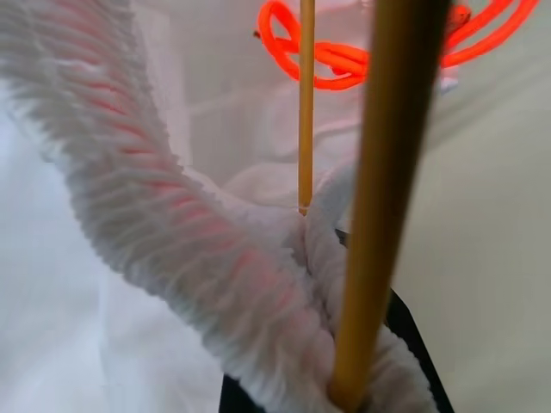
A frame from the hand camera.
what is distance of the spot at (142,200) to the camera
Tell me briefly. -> Close to 6.7 cm.
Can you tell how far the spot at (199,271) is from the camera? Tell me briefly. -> Close to 6.1 cm.
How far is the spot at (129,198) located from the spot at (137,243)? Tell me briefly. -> Roughly 0.9 cm.
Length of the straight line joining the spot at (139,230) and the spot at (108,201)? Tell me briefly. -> 0.8 cm or so.
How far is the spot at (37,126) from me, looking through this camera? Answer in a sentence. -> It's roughly 6.7 cm from the lens.
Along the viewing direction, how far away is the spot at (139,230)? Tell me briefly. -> 6.5 cm from the camera.
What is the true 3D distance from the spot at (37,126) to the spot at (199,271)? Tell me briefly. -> Best guess: 4.4 cm.
